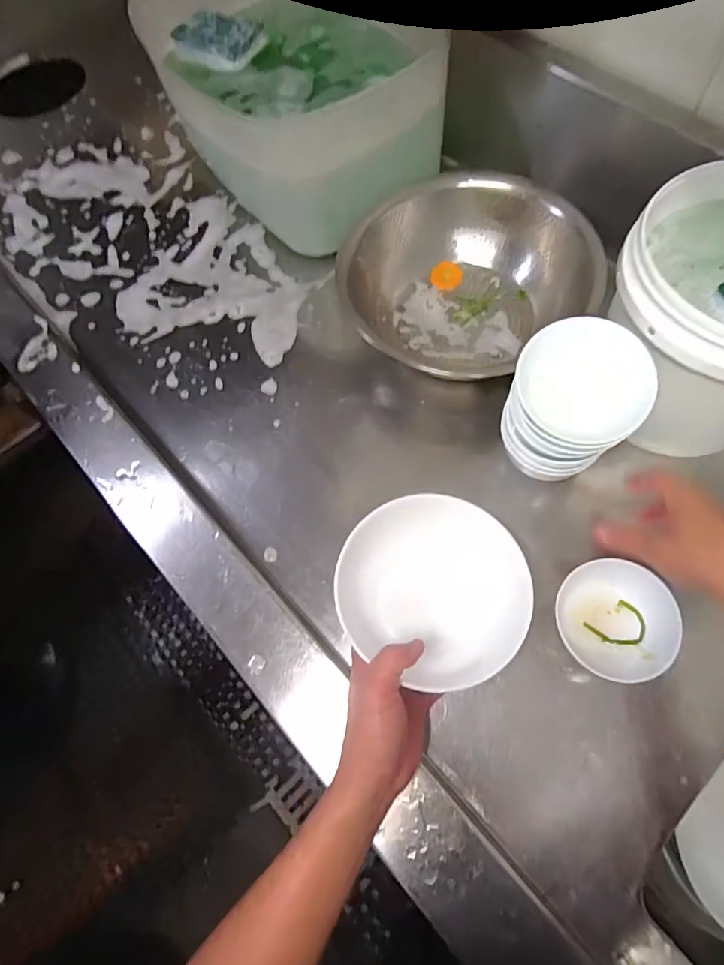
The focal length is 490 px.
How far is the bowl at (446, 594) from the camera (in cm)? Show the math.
Opposite edges: (333, 598), (534, 598)
Real size ≈ 18.9 cm
Apparent size = 534 - 333 = 201 px
Depth = focal length × real size / apparent size = 490 × 18.9 / 201 = 46.1 cm
